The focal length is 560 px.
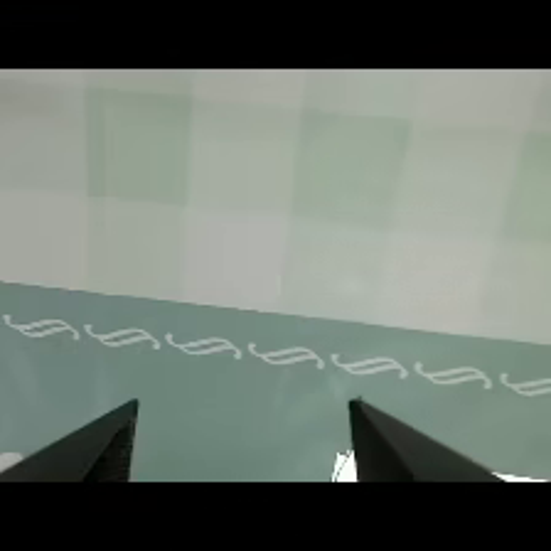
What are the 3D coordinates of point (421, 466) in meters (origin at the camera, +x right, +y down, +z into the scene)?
(0.046, 0.040, 0.141)

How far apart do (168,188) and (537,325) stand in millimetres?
160

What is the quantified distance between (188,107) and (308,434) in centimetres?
15.3

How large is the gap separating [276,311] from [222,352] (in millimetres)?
31

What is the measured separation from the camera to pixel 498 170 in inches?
8.18

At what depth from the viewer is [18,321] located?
24.9 centimetres

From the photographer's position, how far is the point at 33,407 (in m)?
0.267

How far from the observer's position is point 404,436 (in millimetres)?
160

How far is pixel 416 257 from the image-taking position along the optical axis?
0.734 ft

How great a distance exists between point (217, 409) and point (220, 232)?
85mm

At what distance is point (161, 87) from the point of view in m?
0.204

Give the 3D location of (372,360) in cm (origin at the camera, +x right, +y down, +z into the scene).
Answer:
(5.8, 2.4, 24.5)

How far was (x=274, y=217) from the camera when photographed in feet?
0.727

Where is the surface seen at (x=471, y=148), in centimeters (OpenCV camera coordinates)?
(8.4, -5.7, 20.5)

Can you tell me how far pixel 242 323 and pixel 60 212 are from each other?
8.7 centimetres

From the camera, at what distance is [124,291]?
0.240 metres

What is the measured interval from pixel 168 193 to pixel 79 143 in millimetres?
38

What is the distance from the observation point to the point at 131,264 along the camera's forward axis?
9.22 inches
